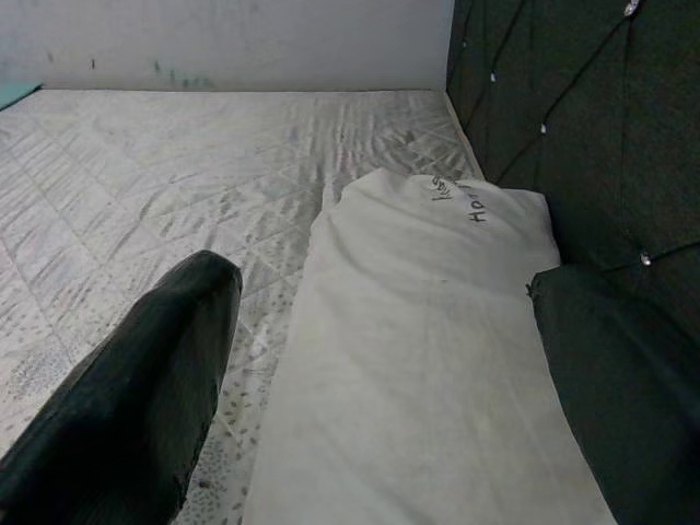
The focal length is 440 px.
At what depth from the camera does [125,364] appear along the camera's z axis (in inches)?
2.39

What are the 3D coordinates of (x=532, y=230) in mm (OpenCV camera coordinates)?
(210, -33, 514)

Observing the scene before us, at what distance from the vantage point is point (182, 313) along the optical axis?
0.236 ft

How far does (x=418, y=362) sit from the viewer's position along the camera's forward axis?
0.35 meters

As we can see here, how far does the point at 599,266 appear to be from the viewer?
1.647ft

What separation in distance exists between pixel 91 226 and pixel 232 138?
1.329 ft

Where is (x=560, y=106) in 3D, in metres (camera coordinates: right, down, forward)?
(0.279, -0.202, 0.589)

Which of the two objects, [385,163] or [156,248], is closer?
[156,248]

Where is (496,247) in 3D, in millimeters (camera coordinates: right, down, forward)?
(153, -12, 469)

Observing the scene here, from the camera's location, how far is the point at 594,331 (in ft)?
0.26

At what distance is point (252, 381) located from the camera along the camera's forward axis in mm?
545

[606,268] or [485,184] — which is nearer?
[606,268]

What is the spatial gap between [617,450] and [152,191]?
0.93 metres

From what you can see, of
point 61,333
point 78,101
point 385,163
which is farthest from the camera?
point 78,101

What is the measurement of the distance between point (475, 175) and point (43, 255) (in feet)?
2.62

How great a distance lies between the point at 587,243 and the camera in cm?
52.7

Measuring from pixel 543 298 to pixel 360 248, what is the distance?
39.3cm

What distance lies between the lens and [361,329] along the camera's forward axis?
395 millimetres

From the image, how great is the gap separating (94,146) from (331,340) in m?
0.93

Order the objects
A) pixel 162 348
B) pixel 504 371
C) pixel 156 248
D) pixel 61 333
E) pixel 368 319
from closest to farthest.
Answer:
1. pixel 162 348
2. pixel 504 371
3. pixel 368 319
4. pixel 61 333
5. pixel 156 248

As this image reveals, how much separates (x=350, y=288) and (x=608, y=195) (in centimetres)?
30.3

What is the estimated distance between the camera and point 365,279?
0.44m

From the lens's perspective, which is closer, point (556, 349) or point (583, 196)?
point (556, 349)
